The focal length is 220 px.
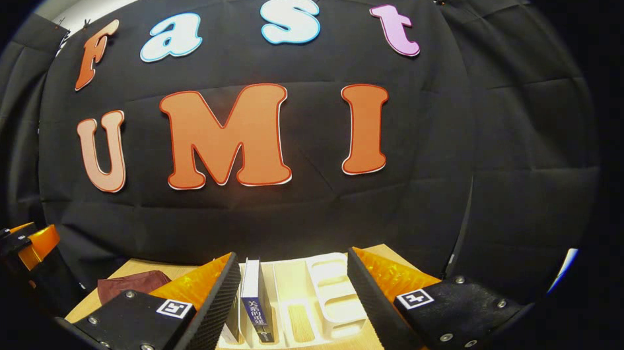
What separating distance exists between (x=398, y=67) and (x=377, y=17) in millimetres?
278

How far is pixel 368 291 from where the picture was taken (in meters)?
0.103

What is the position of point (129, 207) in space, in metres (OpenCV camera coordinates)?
(-0.615, 0.144, 0.521)

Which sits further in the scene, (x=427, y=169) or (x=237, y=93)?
(x=427, y=169)

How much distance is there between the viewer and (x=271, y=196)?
0.669 metres

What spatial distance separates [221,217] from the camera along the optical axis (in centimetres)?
63.8

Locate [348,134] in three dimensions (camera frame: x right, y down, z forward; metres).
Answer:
(0.126, -0.153, 0.691)

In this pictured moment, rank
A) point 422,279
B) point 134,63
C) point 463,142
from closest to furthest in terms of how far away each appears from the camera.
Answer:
1. point 422,279
2. point 134,63
3. point 463,142

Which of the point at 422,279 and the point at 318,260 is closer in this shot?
the point at 422,279

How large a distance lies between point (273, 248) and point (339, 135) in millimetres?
507

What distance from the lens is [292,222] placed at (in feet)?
2.329

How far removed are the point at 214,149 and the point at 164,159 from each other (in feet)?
0.585

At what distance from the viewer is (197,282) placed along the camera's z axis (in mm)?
95

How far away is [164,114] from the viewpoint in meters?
0.529

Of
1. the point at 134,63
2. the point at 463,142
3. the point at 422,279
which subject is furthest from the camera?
the point at 463,142

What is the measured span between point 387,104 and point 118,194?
103.4cm

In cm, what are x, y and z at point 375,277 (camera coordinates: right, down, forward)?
(3.9, 6.9, 10.8)

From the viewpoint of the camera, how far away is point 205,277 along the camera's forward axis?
4.08 inches

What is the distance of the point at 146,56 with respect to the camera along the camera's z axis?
48.9 cm

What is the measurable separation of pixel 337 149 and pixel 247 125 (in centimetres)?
30.2

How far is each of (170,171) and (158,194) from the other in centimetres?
10.2

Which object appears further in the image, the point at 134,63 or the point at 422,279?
the point at 134,63

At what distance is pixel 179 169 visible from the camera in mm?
558
